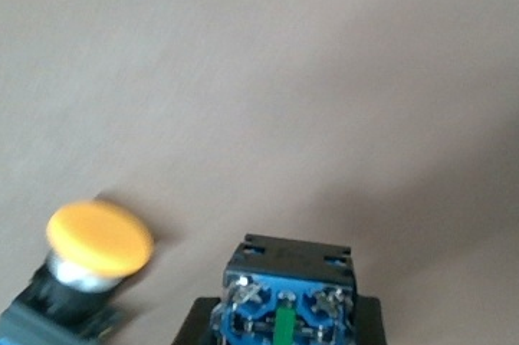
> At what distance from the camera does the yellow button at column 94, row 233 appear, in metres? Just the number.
0.205
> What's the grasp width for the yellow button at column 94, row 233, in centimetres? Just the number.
3.8
